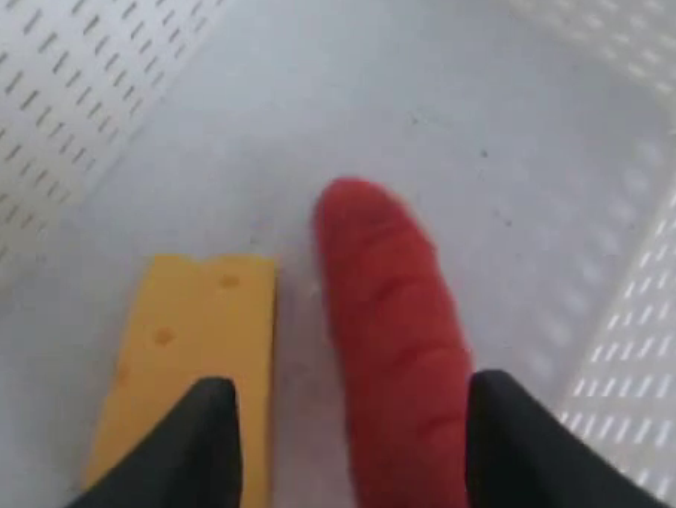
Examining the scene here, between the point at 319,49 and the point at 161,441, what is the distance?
13.3 centimetres

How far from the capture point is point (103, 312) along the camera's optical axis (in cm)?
18.2

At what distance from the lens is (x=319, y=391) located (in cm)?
18.1

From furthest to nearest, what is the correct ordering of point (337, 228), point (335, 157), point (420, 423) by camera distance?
point (335, 157), point (337, 228), point (420, 423)

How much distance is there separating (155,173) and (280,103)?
38 millimetres

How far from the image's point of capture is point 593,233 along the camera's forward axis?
19.1 cm

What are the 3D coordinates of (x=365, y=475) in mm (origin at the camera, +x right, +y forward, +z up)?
(5, 142, -42)

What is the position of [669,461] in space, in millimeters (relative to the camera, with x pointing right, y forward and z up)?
(55, 124, -34)

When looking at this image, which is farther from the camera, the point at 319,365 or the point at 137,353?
the point at 319,365

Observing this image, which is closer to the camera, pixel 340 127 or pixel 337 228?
pixel 337 228

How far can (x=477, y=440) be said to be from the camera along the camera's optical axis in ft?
0.37

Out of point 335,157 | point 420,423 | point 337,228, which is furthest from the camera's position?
point 335,157

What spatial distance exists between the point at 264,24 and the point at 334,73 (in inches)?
0.93

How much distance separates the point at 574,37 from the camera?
197 mm

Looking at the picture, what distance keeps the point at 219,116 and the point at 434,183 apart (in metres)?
0.06

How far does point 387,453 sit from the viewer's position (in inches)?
5.51

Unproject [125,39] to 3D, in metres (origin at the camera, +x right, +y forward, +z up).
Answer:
(-0.048, 0.164, 0.048)

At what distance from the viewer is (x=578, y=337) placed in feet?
0.61

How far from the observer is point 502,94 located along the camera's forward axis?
0.650ft

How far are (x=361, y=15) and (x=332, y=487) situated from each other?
124 millimetres

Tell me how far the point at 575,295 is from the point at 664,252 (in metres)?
0.02

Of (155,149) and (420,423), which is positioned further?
(155,149)

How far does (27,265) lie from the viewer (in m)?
0.18
